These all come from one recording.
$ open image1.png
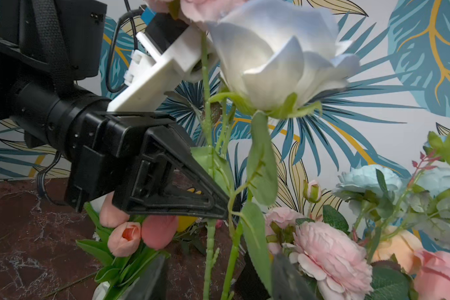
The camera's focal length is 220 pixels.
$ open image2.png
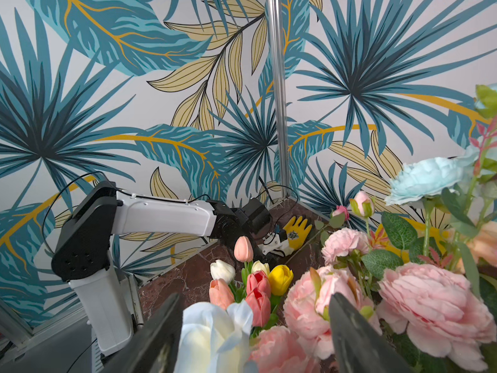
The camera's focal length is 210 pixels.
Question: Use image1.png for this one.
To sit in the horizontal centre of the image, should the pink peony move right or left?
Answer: Left

